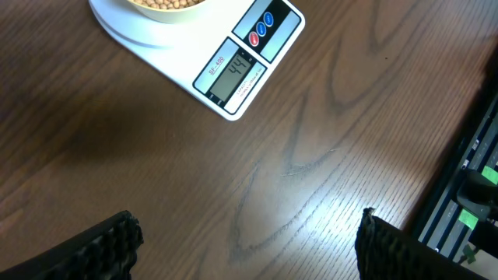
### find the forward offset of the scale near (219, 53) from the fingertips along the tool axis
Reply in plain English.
Estimated 0.214m.

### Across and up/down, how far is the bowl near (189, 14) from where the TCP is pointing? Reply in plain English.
You'd go 0.055m to the left and 0.074m up.

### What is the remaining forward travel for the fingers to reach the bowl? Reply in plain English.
Around 0.182m to go.

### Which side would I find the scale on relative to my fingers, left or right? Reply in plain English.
Left, I think.

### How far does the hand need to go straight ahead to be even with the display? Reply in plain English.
Estimated 0.213m.

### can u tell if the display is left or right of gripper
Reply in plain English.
The display? left.

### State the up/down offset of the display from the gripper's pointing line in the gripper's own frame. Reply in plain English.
Moving 0.022m up aligns it.

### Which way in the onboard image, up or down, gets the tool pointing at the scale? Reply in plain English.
The answer is up.

